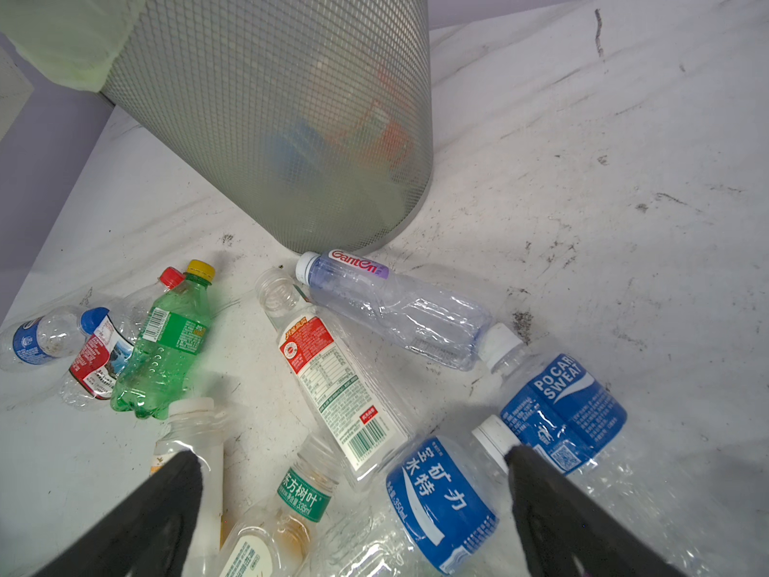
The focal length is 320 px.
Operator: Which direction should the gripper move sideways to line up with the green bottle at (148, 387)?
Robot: left
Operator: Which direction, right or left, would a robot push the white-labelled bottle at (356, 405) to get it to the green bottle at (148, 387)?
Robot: left
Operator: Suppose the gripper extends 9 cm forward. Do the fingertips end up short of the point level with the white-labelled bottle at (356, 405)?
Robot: yes
